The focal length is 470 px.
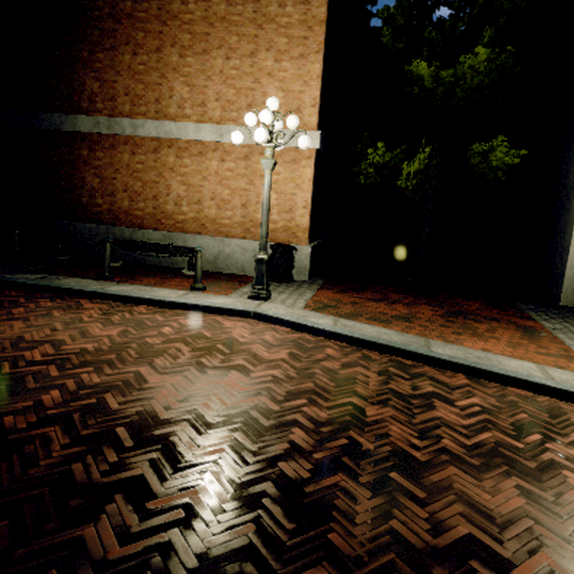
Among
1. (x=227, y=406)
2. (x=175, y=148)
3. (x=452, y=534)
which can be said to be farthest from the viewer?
(x=175, y=148)

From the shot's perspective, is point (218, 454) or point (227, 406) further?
point (227, 406)

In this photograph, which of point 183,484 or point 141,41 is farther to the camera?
point 141,41

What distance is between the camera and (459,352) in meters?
6.59

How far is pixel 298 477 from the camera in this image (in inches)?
144

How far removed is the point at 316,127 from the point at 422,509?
906 cm

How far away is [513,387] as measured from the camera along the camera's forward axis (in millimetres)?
5766

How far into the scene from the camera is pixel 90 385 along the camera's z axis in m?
5.07

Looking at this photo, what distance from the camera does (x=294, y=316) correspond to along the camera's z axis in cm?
794

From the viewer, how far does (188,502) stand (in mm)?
3313

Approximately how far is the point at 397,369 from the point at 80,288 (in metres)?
5.94

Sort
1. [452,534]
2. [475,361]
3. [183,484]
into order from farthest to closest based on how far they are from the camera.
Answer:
[475,361] → [183,484] → [452,534]

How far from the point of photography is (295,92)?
10.6 meters

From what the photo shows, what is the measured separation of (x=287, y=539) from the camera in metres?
3.00

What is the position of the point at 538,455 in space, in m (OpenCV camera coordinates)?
(2.33, 1.56, 4.19)

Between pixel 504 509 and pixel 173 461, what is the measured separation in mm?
2572

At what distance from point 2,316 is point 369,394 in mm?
5653

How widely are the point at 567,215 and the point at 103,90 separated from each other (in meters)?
11.8

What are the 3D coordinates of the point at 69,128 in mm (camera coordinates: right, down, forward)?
(-5395, -3949, 11860)

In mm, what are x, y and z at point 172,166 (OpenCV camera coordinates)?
(-2796, -2971, 11582)

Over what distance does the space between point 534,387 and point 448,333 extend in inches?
82.0

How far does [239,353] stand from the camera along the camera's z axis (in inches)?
250

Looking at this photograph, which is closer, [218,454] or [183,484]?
[183,484]
